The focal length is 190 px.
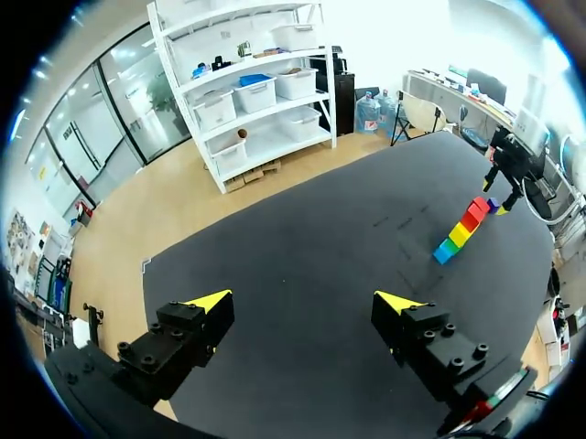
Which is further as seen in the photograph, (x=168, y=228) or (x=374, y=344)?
(x=168, y=228)

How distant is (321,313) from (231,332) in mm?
153

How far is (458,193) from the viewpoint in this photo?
0.382 m

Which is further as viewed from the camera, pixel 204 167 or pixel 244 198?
pixel 204 167

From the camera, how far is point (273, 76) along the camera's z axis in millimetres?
1119

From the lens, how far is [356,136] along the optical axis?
187.0cm

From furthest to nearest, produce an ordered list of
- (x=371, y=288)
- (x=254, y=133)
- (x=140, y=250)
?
(x=254, y=133), (x=140, y=250), (x=371, y=288)

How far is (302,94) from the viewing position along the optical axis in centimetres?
125.6

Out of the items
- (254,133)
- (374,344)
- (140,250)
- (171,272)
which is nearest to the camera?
(374,344)

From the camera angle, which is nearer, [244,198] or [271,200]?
[271,200]

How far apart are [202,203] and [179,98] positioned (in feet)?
3.047

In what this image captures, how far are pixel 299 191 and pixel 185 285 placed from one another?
1.054 feet

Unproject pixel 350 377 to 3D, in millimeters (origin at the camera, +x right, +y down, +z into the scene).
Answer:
(71, 224, 208)

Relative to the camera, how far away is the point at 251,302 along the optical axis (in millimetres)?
296

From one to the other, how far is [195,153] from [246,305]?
2.436 m

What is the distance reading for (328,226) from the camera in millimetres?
369

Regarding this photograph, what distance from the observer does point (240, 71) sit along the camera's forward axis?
1183 mm

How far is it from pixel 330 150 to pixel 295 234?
1.590 meters

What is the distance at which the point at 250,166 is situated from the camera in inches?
59.71

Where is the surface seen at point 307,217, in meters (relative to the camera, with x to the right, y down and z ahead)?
(0.011, -0.013, 0.387)

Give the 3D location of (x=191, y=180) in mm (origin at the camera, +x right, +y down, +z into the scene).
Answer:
(-1147, -449, 1747)

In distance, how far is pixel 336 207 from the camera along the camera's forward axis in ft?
1.296

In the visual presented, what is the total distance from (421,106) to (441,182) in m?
1.237
